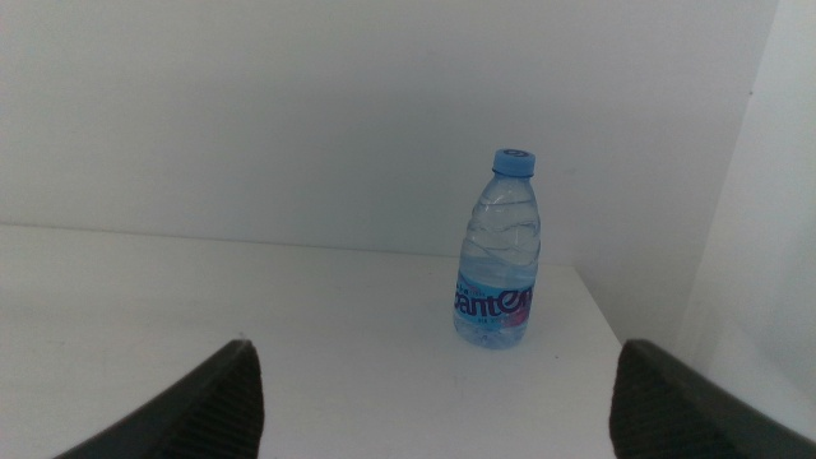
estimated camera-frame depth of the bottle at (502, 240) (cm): 44.0
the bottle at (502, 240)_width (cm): 6.1
